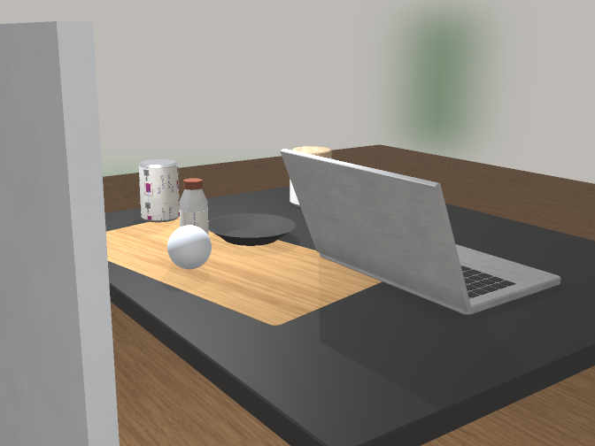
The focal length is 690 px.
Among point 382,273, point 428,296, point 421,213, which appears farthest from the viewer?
point 382,273

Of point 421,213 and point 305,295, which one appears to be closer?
point 421,213

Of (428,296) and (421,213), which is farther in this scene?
(428,296)

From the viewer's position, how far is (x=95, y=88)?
38.2cm

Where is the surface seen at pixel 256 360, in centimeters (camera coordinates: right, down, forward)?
(-4.5, 15.1, 75.3)

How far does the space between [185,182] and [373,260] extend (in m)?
0.33

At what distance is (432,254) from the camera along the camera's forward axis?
0.87 metres

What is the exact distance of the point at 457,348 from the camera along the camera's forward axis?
79.3 centimetres

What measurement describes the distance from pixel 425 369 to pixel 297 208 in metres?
0.72

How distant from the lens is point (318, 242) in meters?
1.09

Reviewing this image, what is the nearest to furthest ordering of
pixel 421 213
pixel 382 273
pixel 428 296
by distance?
pixel 421 213
pixel 428 296
pixel 382 273

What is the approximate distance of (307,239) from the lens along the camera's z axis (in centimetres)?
120.5

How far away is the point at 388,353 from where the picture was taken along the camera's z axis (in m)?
0.78

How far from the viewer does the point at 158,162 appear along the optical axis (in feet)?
4.26

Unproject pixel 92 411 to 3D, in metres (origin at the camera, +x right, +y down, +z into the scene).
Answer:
(-0.128, 0.118, 0.425)

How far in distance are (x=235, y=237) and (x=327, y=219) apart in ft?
0.60

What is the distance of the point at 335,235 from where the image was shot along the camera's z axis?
1.03 meters

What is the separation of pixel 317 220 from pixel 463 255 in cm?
23.8

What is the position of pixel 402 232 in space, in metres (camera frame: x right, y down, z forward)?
(0.135, 0.012, 0.893)

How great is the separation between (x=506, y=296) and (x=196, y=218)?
48.2 cm

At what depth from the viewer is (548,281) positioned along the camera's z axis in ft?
3.22

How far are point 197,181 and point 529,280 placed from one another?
1.696ft
